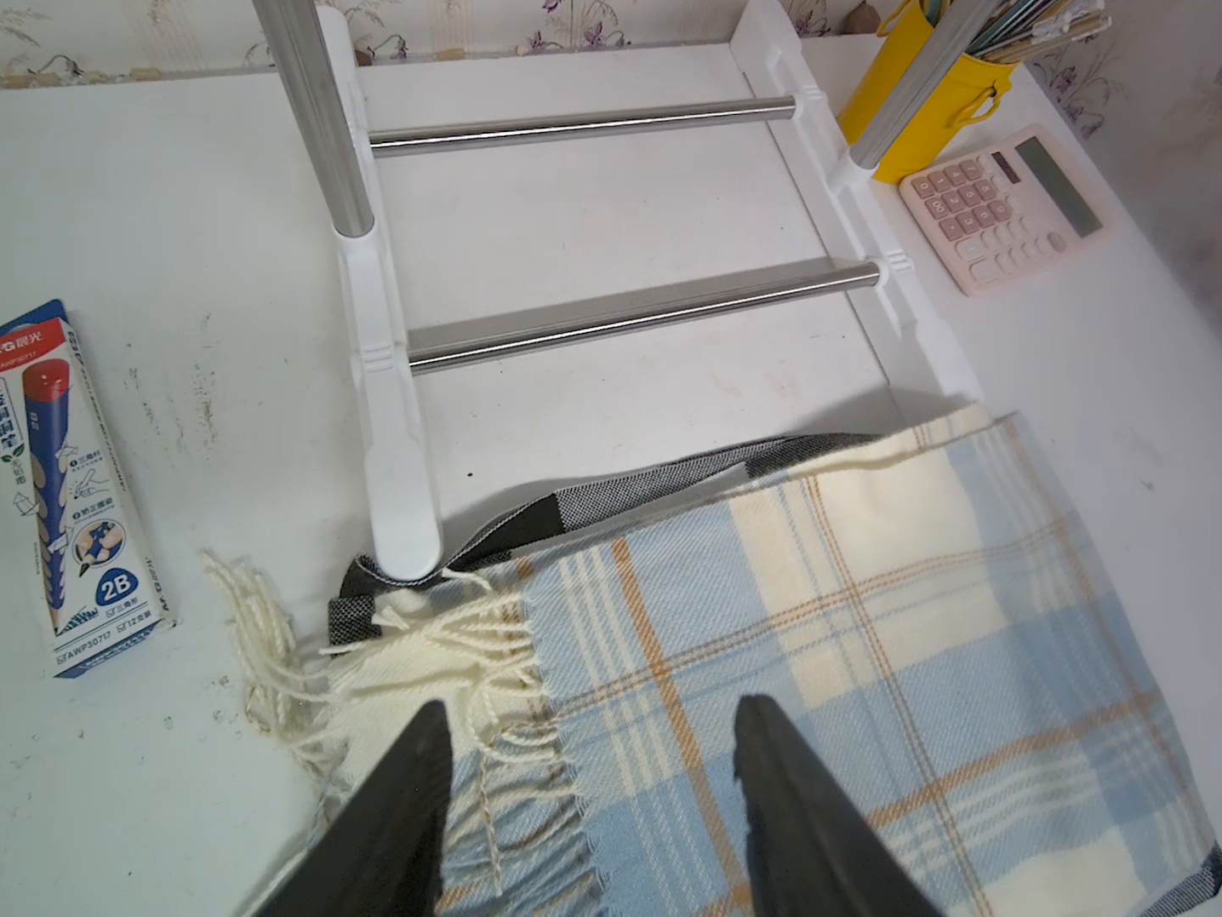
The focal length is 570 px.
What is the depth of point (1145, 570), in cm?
41.6
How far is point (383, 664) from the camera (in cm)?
27.1
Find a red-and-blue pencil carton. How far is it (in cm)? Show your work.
Location: (59, 497)
Endpoints: (17, 327), (114, 653)
Size in the image = sqrt((114 - 17)**2 + (653 - 327)**2) = 340 px
Real size ~ 18.1 cm
Depth = focal length * real size / size in the image = 570 * 18.1 / 340 = 30.3 cm
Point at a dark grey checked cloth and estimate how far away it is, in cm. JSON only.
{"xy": [562, 506], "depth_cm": 34.4}
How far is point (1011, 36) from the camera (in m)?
0.390
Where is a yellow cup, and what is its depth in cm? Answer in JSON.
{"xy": [952, 117], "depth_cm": 44.9}
